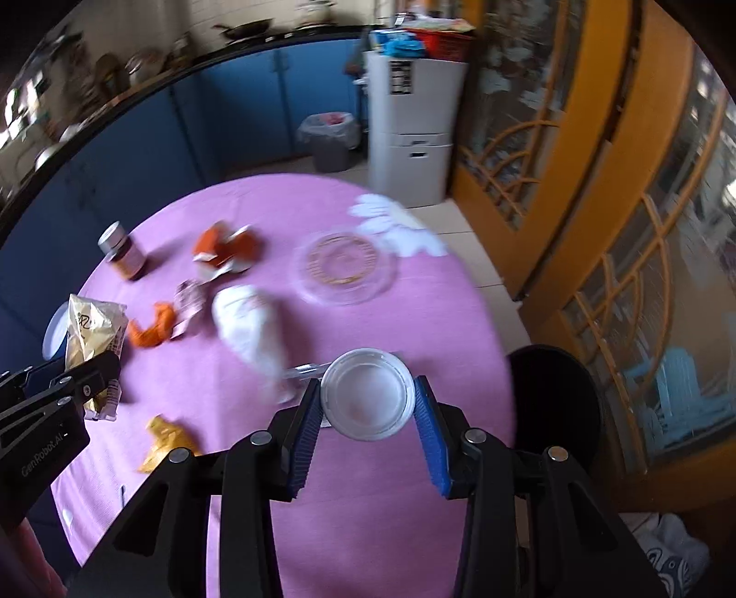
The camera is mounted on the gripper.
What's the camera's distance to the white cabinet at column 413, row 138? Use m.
Depth: 0.936 metres.

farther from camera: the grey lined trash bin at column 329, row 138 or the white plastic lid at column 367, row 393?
The grey lined trash bin is deeper.

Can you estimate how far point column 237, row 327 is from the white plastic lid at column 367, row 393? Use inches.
The distance is about 4.8 inches.

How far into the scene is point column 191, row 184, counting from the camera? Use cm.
The depth is 102.0 centimetres.

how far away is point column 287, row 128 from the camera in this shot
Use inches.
It's roughly 51.4 inches from the lens.

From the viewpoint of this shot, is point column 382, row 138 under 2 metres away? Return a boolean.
true

